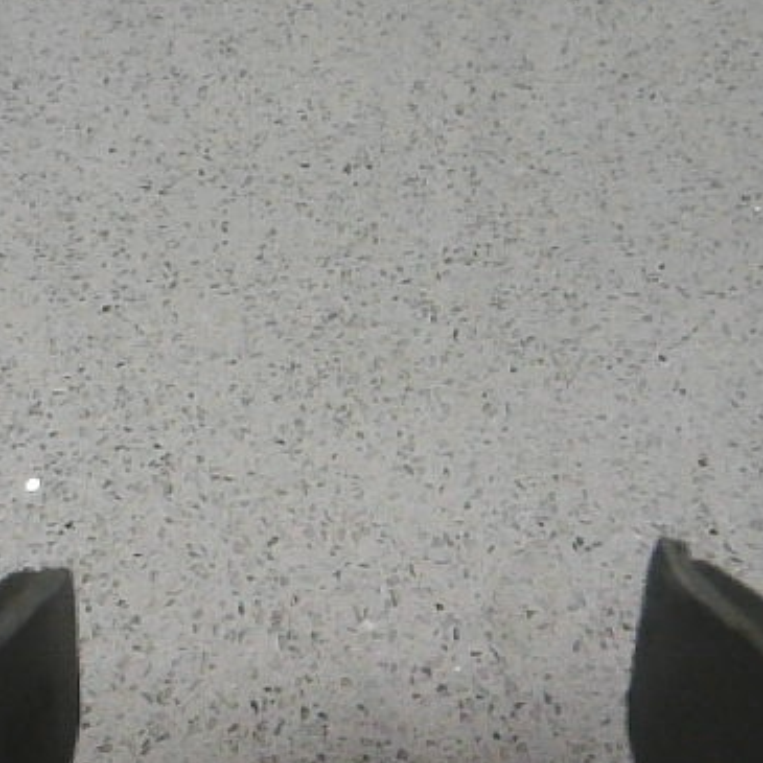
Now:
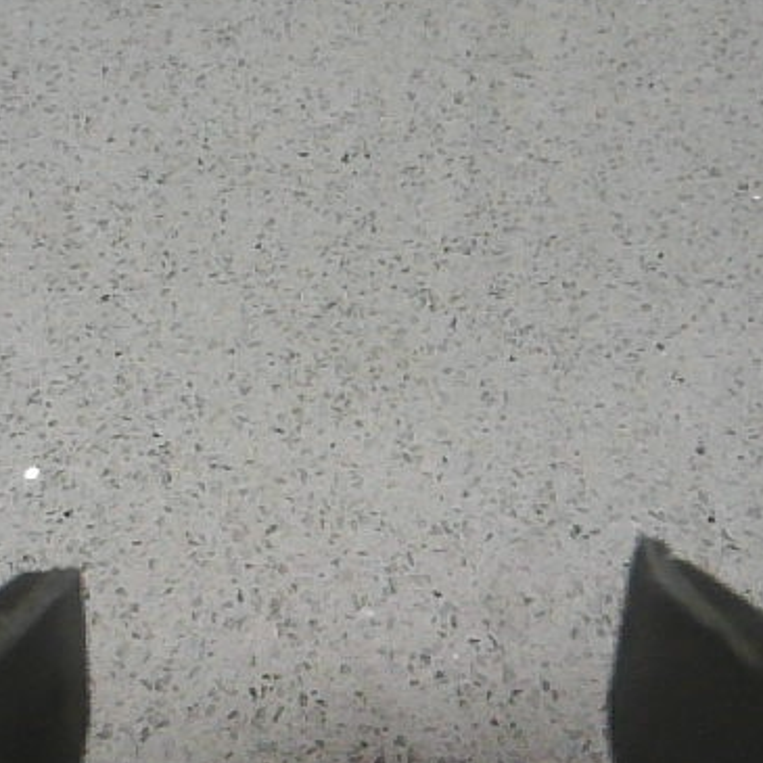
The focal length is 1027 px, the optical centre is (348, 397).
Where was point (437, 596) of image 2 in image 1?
[439, 609]
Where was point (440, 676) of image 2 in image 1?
[441, 689]
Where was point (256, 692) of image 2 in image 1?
[257, 705]
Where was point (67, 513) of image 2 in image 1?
[68, 524]
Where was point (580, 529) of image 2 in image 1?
[582, 541]
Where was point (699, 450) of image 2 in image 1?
[701, 462]
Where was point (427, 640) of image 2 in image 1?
[429, 653]
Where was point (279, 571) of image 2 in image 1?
[280, 583]
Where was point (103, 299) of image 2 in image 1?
[104, 310]
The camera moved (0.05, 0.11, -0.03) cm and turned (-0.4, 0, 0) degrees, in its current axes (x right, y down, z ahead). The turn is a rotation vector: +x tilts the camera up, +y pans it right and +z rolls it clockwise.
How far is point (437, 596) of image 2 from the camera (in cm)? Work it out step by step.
In image 1: (439, 609)
Lens distortion: small
Corrected for the turn = (439, 609) rotated by (0.4, 0, 0) degrees = (439, 602)
Disparity in y = 602 - 596 = 6 px, too small to triangulate
Estimated depth ≈ 25.4 cm
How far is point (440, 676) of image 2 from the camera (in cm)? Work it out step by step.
In image 1: (441, 689)
Lens distortion: small
Corrected for the turn = (441, 689) rotated by (0.4, 0, 0) degrees = (441, 681)
Disparity in y = 681 - 676 = 5 px, too small to triangulate
Estimated depth ≈ 24.4 cm
